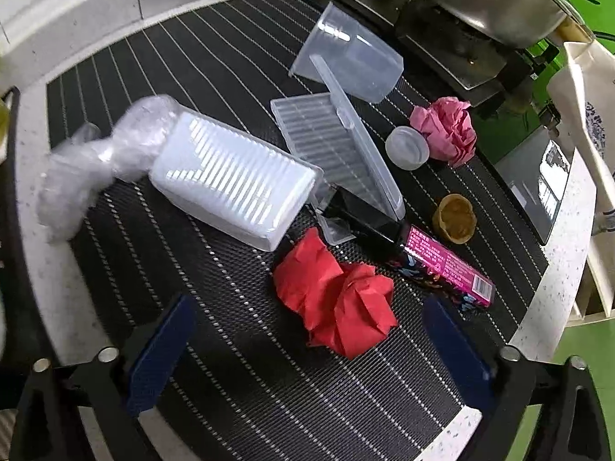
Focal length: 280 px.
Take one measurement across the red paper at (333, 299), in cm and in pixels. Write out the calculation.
True size ~ 3.8 cm
Opposite edges: (309, 334), (360, 263)
Size in the image = sqrt((360 - 309)**2 + (334 - 263)**2) = 87 px
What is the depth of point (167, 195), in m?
0.119
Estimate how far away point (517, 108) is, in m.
0.263
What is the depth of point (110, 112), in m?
0.166
